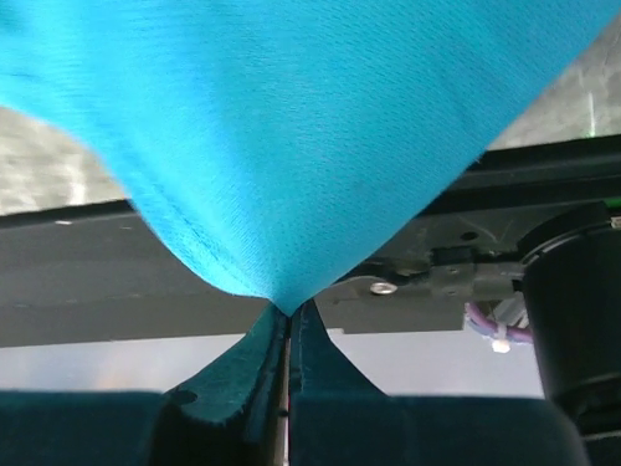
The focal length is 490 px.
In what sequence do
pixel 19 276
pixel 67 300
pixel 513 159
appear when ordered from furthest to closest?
1. pixel 67 300
2. pixel 19 276
3. pixel 513 159

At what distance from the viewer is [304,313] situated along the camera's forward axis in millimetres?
126

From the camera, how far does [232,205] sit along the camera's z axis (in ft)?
0.466

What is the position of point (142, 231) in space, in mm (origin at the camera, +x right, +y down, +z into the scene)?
(-73, 0, 212)

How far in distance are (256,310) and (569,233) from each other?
0.160m

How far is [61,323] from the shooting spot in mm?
298

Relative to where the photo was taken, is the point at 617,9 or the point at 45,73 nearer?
the point at 617,9

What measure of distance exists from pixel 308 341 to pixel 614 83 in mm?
116

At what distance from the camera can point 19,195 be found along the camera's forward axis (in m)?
0.199

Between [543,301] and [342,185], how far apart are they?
3.38 inches

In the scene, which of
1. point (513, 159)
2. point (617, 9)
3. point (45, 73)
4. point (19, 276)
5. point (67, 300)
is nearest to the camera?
point (617, 9)

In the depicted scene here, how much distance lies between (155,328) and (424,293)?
0.163 metres

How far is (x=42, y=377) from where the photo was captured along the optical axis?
389 millimetres

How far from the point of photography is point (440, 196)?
0.181 metres

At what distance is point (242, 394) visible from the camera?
0.075 metres

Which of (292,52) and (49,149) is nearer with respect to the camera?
(292,52)

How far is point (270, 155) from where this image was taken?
14.1 cm

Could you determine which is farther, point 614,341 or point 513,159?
point 513,159

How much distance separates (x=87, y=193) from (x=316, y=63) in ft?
0.378

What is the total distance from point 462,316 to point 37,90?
0.216 meters

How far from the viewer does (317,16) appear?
123mm

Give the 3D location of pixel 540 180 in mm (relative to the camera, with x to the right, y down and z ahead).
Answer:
(82, -18, 173)

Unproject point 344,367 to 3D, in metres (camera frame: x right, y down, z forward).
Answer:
(0.006, 0.025, 0.090)
